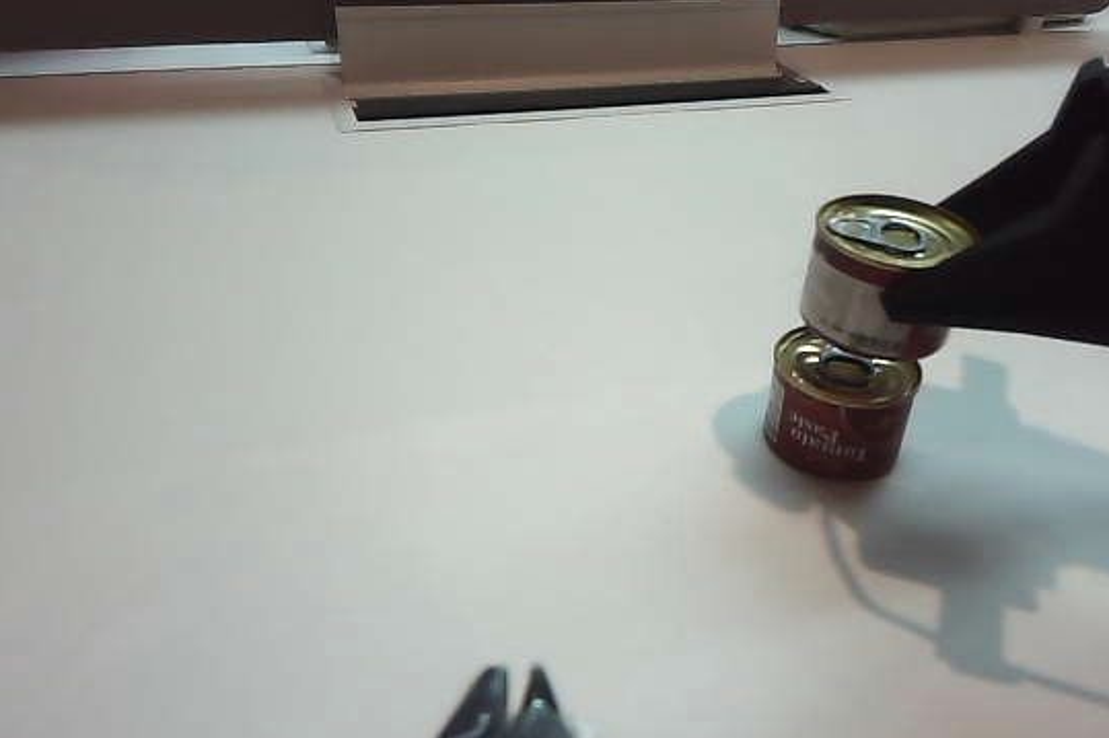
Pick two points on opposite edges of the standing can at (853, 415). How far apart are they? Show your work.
Real size ≈ 5.0 cm
Edges: (770, 389), (903, 431)
Size in pixels = √((903 - 770)² + (431 - 389)²) = 139 px
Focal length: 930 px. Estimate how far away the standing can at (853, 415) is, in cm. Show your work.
Distance from the camera = focal length · real size / size in pixels = 930 · 5.0 / 139 = 33.5 cm
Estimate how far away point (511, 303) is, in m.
0.45
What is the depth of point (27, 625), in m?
0.28
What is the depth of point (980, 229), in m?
0.34
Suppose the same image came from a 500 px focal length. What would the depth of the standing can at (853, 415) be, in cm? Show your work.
Distance from the camera = focal length · real size / size in pixels = 500 · 5.0 / 139 = 18.0 cm
